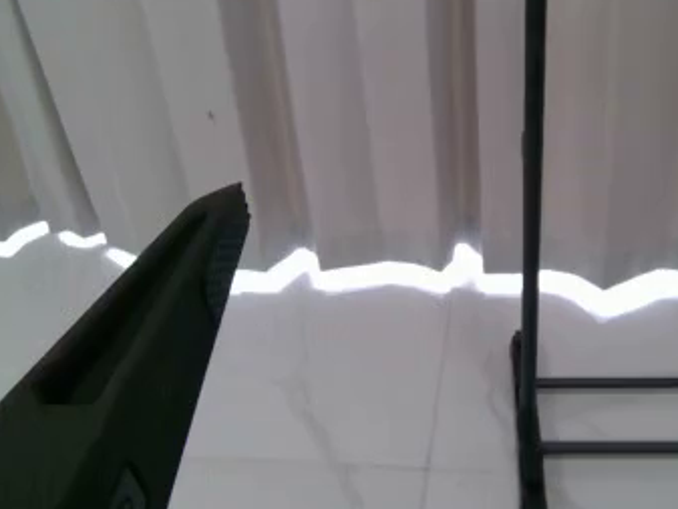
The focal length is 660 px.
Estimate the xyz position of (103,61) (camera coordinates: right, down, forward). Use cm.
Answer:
(-42.2, -35.4, 125.3)

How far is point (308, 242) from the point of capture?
1.44m

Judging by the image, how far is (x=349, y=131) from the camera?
1276 millimetres

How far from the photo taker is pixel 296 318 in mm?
1359

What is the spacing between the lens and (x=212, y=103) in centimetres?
126.1

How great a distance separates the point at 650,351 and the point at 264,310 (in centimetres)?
76.8

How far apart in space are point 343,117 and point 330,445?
598 millimetres

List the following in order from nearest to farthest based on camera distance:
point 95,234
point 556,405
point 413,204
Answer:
1. point 556,405
2. point 413,204
3. point 95,234

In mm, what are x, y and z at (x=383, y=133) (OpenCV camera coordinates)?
(88, -235, 1263)

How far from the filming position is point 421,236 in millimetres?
1365

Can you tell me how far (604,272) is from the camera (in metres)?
1.28

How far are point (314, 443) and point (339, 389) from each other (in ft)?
0.39

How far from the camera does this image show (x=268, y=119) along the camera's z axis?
4.254 ft

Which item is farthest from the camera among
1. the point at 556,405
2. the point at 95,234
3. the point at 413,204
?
the point at 95,234

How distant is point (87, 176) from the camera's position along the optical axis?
56.47 inches

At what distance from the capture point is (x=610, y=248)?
126.2 centimetres

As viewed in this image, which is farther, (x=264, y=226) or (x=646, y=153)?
(x=264, y=226)

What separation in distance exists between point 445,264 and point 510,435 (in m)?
0.44

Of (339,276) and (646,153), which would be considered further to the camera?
(339,276)

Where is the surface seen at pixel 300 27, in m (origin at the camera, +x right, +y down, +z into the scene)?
(-0.066, -0.411, 1.186)

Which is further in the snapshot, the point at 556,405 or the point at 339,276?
the point at 339,276

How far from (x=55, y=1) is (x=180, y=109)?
0.27 meters

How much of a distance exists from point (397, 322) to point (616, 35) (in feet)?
2.23
